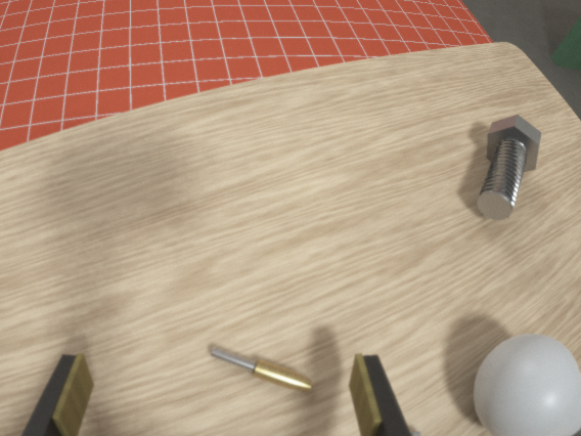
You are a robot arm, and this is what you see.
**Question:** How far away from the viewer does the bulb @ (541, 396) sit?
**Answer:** about 13.0 cm

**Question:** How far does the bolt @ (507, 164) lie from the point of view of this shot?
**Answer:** about 20.9 cm

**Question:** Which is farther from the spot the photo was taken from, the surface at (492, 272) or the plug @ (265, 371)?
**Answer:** the surface at (492, 272)

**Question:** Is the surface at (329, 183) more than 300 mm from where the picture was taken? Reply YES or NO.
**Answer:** NO

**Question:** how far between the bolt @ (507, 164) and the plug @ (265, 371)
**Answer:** about 16.1 cm

